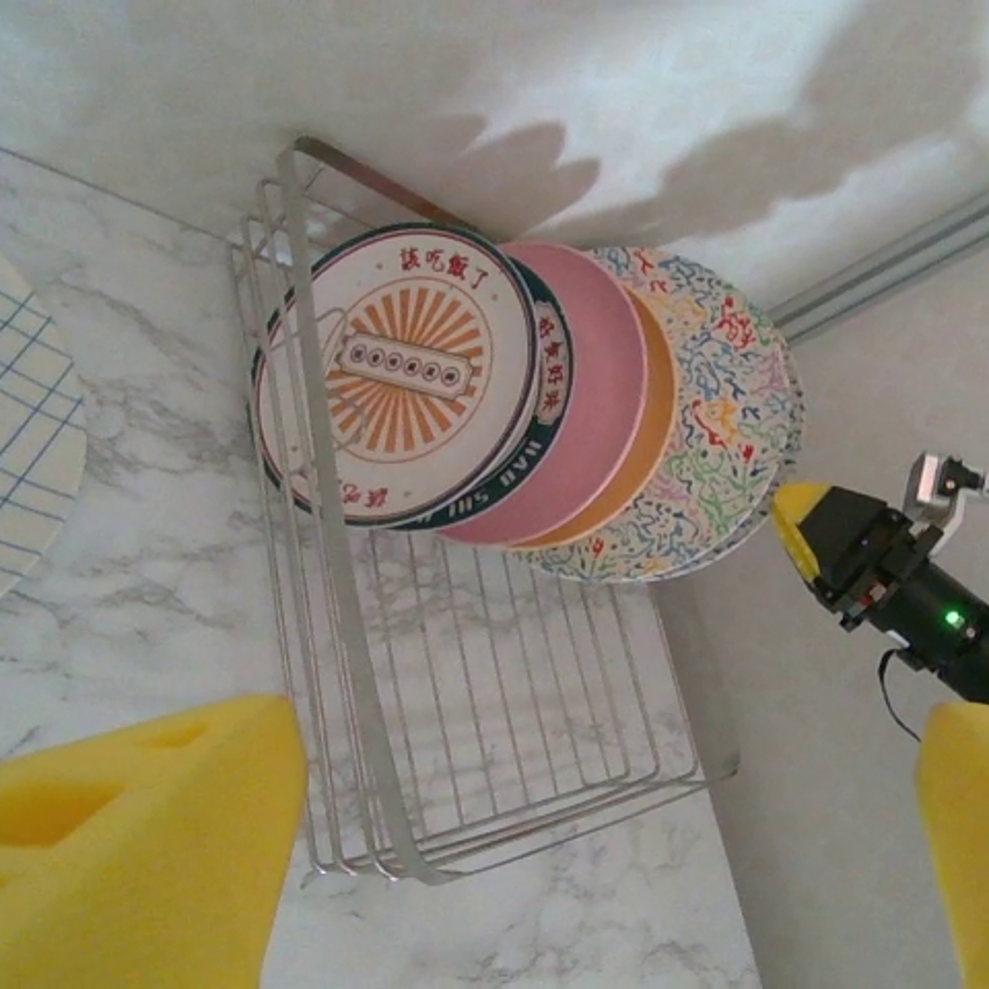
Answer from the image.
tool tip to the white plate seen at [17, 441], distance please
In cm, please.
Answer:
About 39.1 centimetres
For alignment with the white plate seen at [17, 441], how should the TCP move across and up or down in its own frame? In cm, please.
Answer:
27.8 centimetres to the left, 9.0 centimetres down
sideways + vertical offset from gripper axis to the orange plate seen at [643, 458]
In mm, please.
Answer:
17 millimetres to the right, 153 millimetres down
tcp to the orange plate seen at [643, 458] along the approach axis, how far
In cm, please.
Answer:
About 37.0 centimetres
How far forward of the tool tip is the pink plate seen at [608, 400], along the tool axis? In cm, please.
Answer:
About 36.4 centimetres
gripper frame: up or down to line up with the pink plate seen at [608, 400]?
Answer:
Down
